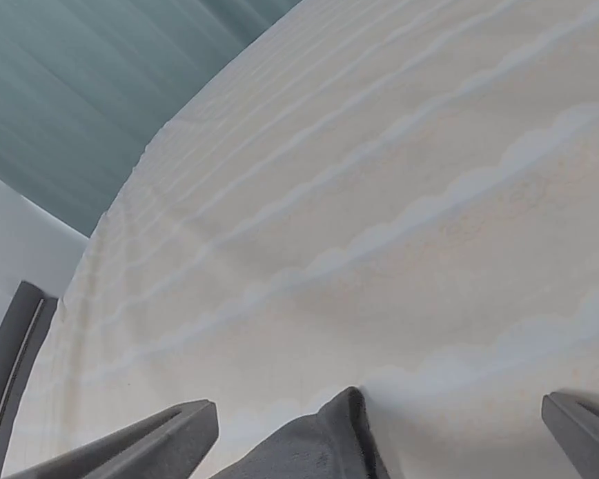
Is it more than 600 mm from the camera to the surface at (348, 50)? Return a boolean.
False
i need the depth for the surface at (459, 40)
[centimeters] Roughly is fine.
Around 22 cm
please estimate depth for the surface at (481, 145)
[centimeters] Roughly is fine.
Around 15 cm
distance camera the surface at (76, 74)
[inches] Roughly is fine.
Around 56 in
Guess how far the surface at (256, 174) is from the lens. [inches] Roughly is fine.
Around 13 in
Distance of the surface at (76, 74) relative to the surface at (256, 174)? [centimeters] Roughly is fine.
Around 161 cm
